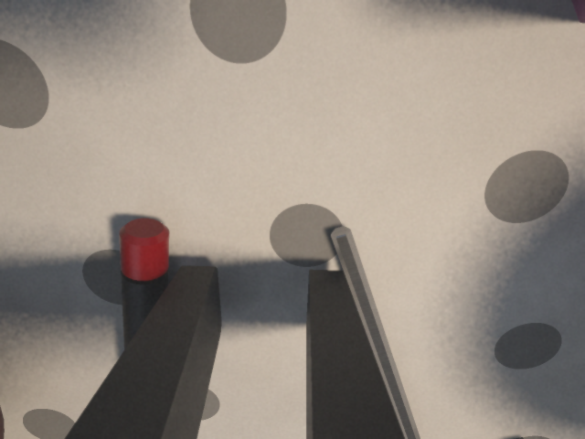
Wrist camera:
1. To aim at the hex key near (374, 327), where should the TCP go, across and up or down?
0.023m right and 0.007m down in the gripper's frame.
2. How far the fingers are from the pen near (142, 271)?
It measures 0.025m.
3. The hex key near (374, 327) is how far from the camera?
0.089m.
